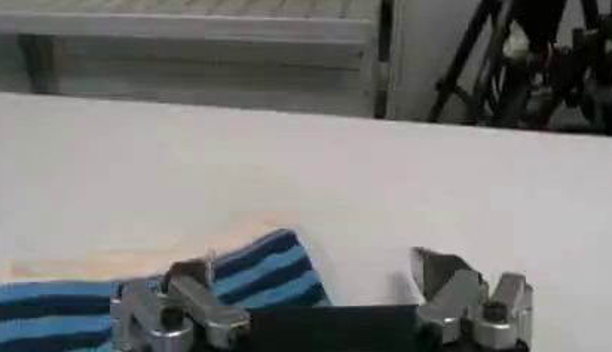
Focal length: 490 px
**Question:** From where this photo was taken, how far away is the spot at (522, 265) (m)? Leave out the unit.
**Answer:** 0.235

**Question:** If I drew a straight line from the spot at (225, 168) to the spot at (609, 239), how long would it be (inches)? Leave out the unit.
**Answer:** 8.6

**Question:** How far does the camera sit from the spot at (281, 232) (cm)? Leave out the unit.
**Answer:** 25.5

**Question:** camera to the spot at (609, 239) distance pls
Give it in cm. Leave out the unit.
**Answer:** 24.8

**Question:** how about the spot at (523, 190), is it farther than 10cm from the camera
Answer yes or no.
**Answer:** yes

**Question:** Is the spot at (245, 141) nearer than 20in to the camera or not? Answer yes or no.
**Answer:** yes

